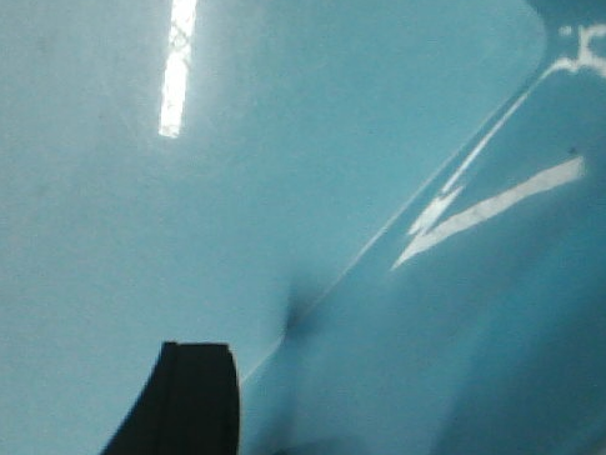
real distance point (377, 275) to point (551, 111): 5 centimeters.
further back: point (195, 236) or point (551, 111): Point (195, 236).
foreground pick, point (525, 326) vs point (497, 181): Point (525, 326).
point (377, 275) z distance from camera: 14 centimeters.
